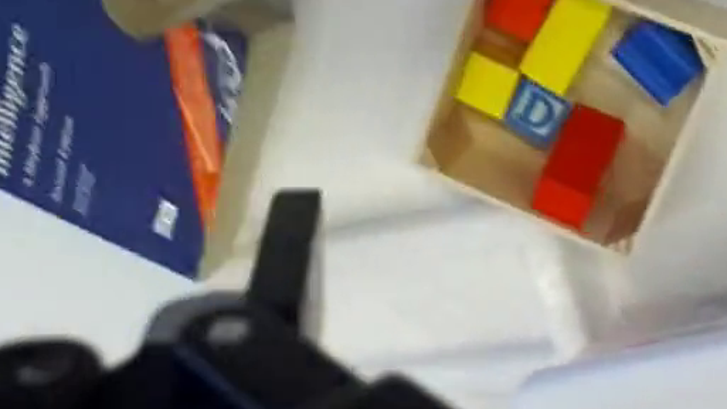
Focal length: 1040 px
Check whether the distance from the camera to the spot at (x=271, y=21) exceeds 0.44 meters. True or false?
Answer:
true
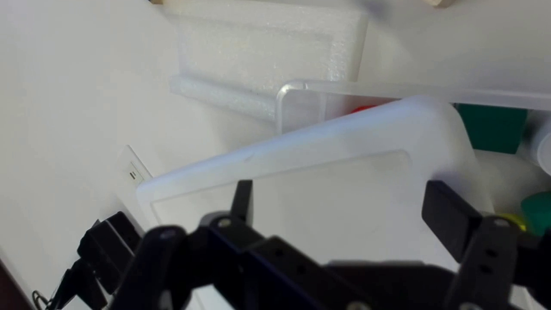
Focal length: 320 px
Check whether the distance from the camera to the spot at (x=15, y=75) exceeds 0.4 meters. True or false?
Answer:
true
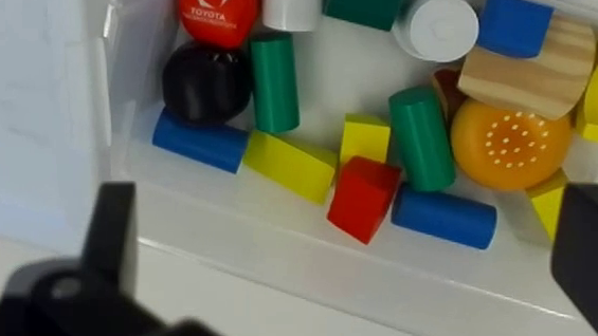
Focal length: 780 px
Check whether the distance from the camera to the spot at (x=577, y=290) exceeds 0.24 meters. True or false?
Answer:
false
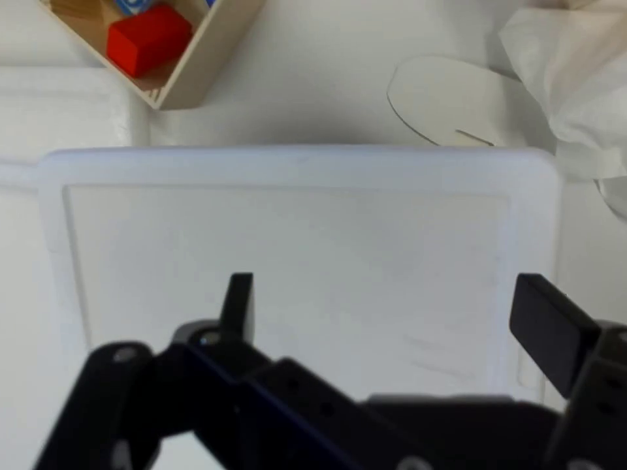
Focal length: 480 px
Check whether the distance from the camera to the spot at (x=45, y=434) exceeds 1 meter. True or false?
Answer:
false
